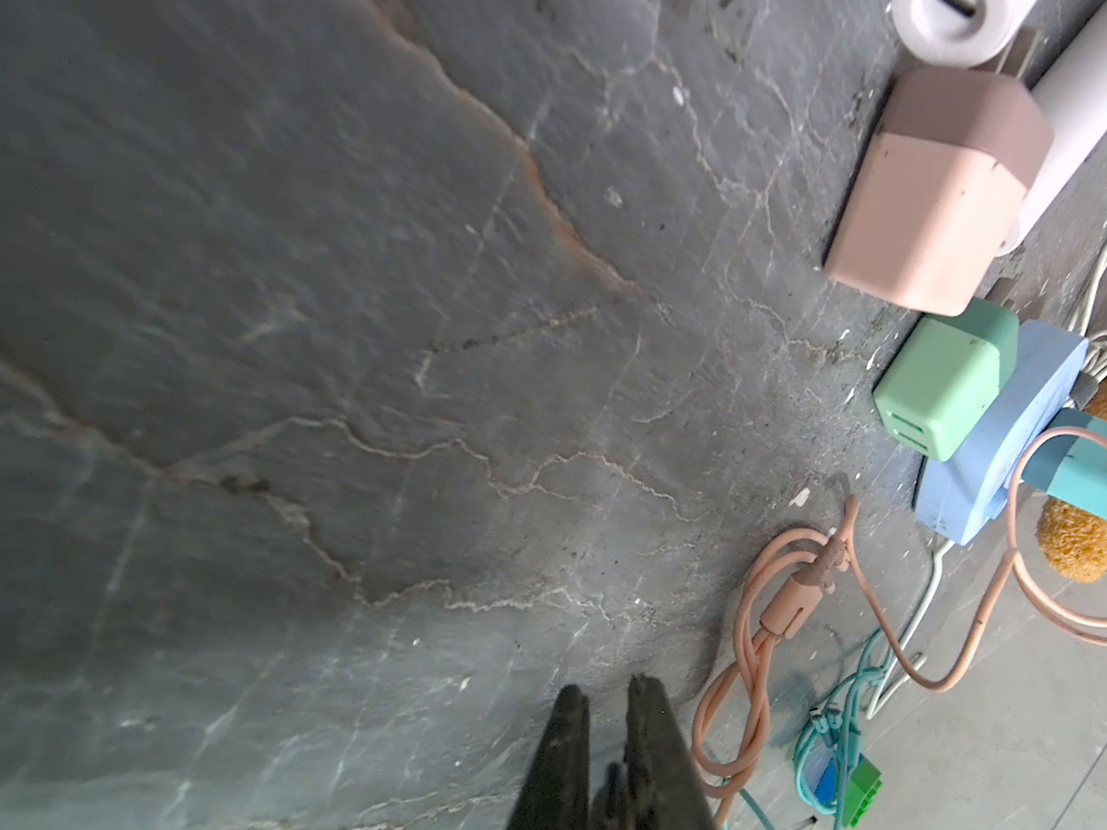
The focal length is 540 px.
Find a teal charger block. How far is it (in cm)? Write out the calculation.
Position in the image: (955, 363)
Opposite edges: (906, 342), (994, 401)
Size in the image = sqrt((994 - 906)**2 + (401 - 342)**2) = 106 px
Actual size ~ 3.9 cm
Distance = focal length * actual size / size in the image = 540 * 3.9 / 106 = 19.9 cm
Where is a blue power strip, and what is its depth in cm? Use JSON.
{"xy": [960, 498], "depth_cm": 26.9}
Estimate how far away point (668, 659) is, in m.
0.185
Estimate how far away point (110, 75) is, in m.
0.050
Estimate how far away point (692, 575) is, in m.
0.170
